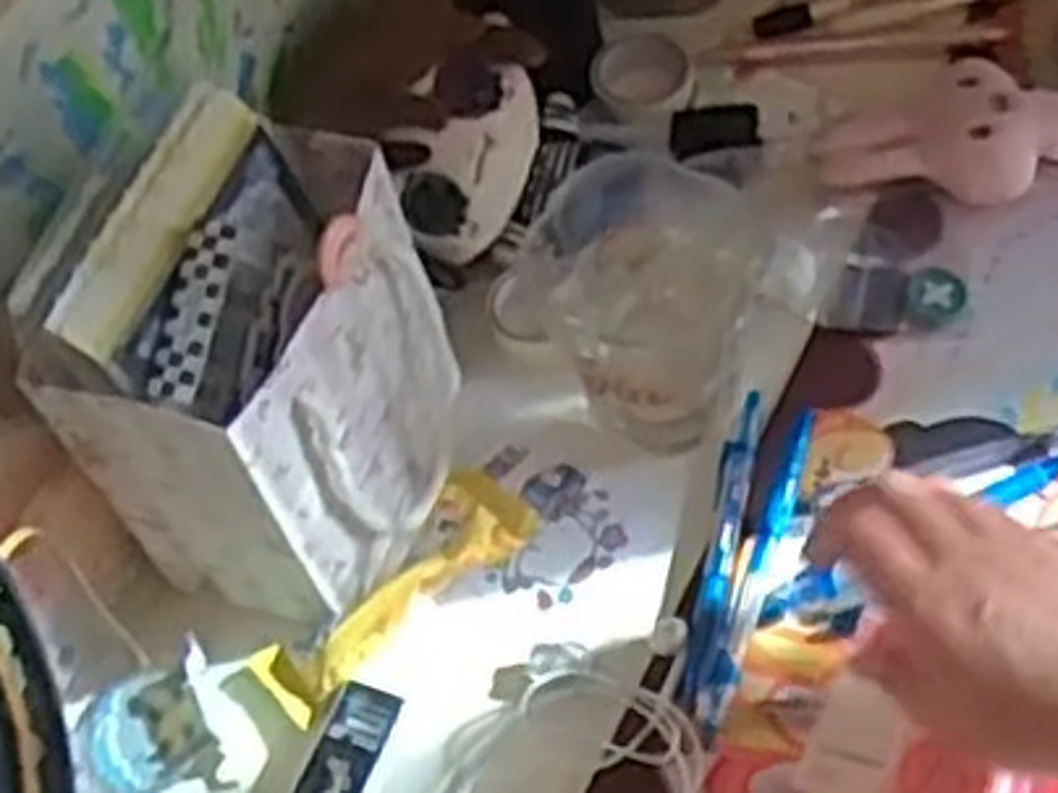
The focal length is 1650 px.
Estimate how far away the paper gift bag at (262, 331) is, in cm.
59.9
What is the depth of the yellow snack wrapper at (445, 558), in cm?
63.5
